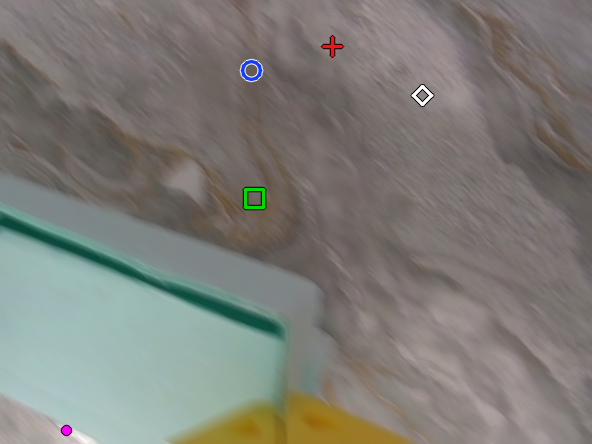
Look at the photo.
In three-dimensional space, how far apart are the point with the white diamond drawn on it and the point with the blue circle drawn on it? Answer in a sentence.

Straight-line distance, the point with the white diamond drawn on it to the point with the blue circle drawn on it: 3.1 inches.

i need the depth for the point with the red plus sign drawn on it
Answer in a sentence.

From the lens, the point with the red plus sign drawn on it is about 9.0 inches away.

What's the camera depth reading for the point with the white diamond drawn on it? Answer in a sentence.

The camera is separated from the point with the white diamond drawn on it by 8.7 inches.

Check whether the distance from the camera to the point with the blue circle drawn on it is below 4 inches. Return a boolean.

false

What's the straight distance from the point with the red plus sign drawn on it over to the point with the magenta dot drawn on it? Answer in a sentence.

Between the point with the red plus sign drawn on it and the point with the magenta dot drawn on it, the distance is 8.6 inches.

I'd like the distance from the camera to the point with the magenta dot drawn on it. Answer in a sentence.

The distance from the camera to the point with the magenta dot drawn on it is 8.5 inches.

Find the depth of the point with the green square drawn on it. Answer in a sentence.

Relative to the camera, the point with the green square drawn on it sits at a depth of 8.7 inches.

